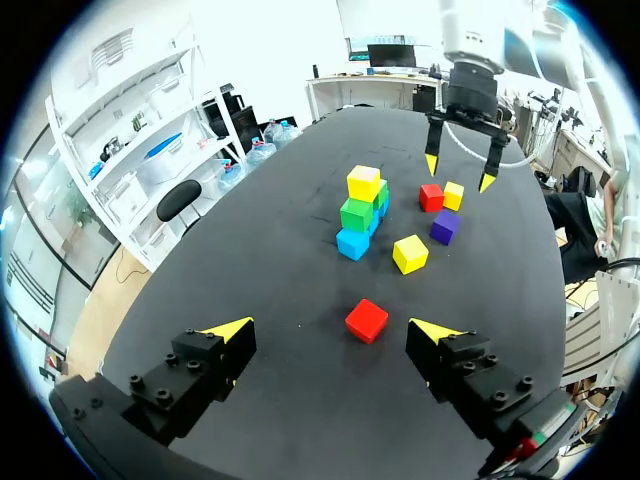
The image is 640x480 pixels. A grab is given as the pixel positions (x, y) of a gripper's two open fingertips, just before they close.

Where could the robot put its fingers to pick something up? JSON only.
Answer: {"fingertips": [[393, 276], [425, 244]]}

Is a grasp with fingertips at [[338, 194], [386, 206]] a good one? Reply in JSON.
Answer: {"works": true}

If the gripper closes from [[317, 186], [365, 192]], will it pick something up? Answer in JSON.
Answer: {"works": false, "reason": "finger_hits_object"}

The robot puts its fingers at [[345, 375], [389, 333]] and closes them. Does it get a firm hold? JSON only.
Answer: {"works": false, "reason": "finger_hits_object"}

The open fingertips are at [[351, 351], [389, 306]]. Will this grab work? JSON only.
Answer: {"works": true}

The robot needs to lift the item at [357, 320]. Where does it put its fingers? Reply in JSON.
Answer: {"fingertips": [[346, 311], [387, 339]]}

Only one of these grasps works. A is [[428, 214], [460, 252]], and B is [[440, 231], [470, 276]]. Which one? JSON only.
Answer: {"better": "A", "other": "finger_hits_object"}

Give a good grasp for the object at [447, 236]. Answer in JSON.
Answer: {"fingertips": [[427, 223], [460, 241]]}

